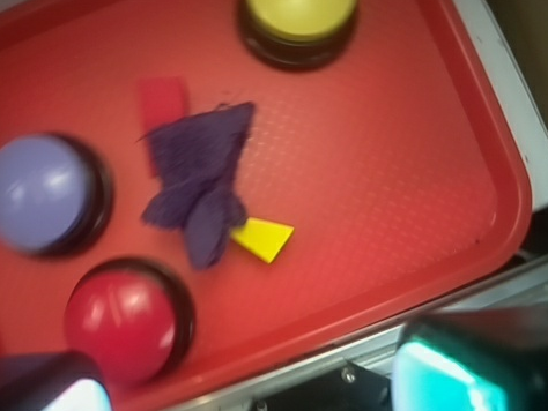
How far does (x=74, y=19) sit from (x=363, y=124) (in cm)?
22.7

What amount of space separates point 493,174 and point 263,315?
0.196 m

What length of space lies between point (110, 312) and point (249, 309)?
90 mm

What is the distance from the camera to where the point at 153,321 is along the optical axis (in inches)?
8.92

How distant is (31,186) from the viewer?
9.06 inches

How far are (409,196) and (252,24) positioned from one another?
162 mm

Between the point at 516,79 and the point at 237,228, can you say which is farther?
the point at 516,79

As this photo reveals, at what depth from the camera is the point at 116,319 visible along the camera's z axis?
222mm

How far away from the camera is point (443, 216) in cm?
27.5

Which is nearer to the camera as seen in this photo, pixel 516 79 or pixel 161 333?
pixel 161 333

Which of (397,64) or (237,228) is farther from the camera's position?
(397,64)

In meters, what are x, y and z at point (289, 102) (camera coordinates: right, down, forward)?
(0.011, -0.074, 0.279)

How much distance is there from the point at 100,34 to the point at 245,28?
10.8cm

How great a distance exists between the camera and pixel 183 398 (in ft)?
0.791

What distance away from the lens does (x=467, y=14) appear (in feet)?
0.971

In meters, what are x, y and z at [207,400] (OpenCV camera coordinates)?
(-0.044, 0.131, 0.244)

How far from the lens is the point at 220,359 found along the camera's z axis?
24.9 cm

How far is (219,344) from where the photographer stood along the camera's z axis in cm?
25.4

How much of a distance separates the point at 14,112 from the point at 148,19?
119 millimetres

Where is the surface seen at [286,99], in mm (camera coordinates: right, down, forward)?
(9, -76, 279)

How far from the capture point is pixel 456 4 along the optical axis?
0.296 meters
